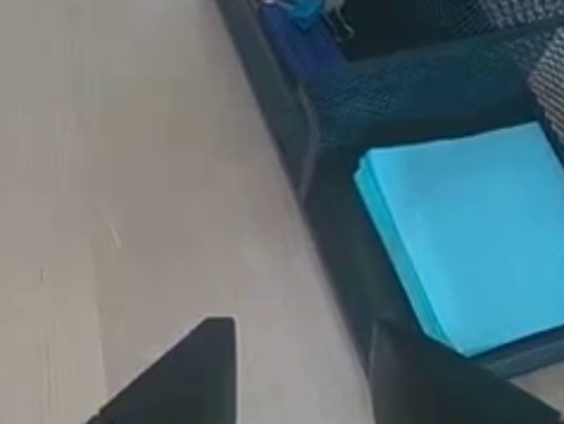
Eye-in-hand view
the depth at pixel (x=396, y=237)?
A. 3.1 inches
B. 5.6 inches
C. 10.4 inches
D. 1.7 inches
C. 10.4 inches
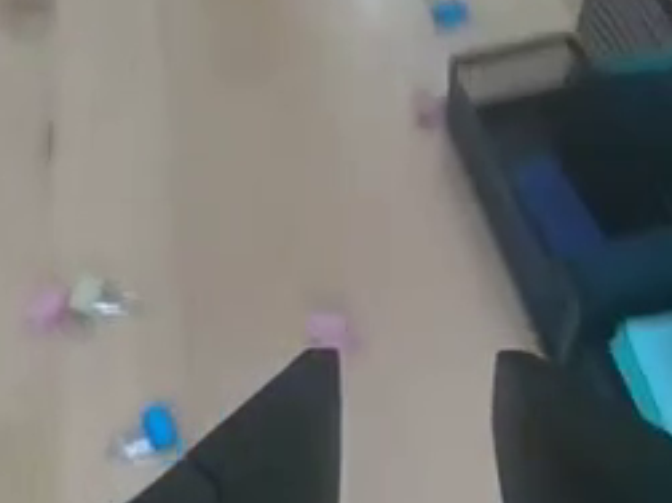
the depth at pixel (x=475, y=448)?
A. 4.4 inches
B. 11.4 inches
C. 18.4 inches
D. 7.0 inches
B. 11.4 inches
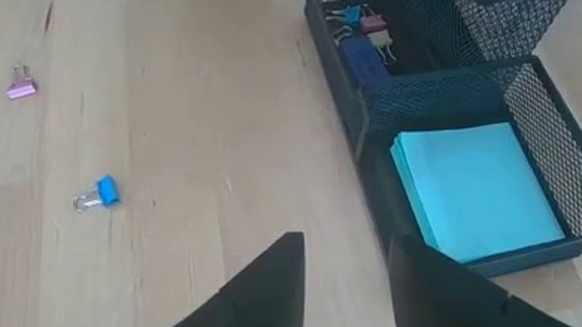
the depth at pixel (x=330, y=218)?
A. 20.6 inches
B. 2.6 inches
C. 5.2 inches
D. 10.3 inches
D. 10.3 inches
